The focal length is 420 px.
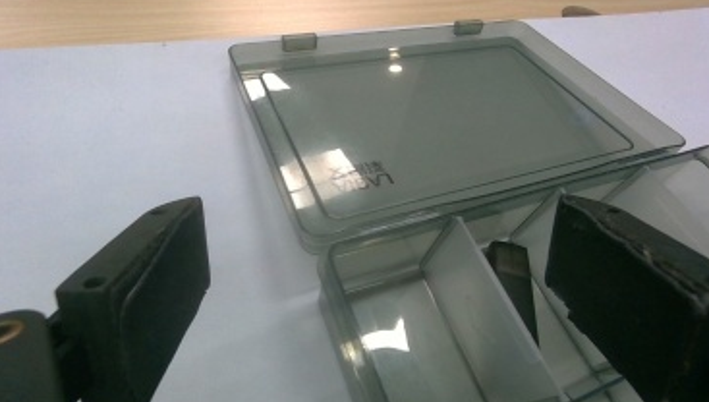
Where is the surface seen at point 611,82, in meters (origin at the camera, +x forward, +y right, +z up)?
(0.290, 0.175, 0.081)

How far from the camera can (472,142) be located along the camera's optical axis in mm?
229

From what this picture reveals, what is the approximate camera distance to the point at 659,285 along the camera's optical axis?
0.216 ft

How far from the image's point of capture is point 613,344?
0.075 metres

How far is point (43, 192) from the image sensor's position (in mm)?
164

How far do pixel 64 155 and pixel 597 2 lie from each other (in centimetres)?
45.5

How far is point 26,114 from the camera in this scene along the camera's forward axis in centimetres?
18.2

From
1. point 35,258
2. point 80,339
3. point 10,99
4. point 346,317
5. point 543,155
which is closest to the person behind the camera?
point 80,339

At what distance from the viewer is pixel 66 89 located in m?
0.194

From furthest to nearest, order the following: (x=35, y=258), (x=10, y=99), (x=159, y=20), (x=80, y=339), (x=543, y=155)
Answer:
(x=159, y=20), (x=543, y=155), (x=10, y=99), (x=35, y=258), (x=80, y=339)

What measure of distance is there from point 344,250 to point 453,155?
0.111 meters

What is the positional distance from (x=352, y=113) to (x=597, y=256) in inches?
6.38

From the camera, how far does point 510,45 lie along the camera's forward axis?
0.937 feet

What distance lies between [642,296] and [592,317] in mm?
13

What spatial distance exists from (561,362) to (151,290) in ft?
0.528

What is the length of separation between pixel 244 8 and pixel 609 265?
0.291m

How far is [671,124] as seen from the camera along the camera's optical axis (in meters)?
0.277

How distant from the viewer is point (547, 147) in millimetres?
235

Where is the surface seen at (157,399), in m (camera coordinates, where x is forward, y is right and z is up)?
(0.134, -0.064, -0.064)

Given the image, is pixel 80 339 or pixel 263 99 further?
pixel 263 99

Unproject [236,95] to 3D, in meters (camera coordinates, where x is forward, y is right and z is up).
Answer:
(0.214, -0.061, 0.055)

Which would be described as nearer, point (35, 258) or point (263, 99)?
point (35, 258)

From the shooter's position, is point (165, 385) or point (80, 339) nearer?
point (80, 339)
